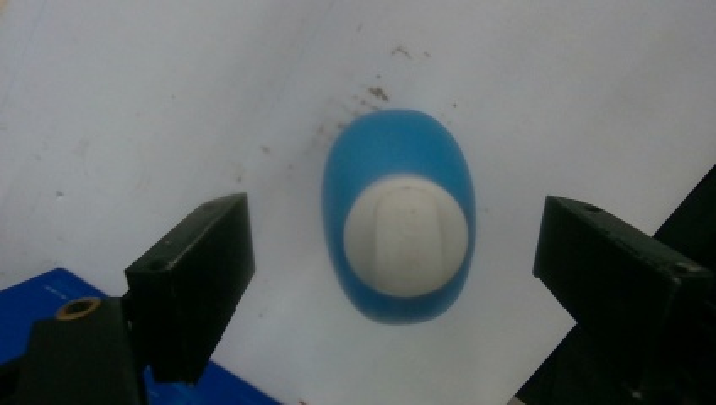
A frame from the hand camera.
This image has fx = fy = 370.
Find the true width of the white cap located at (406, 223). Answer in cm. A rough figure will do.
I'd say 3 cm.
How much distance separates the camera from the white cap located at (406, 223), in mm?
Estimated at 88 mm.
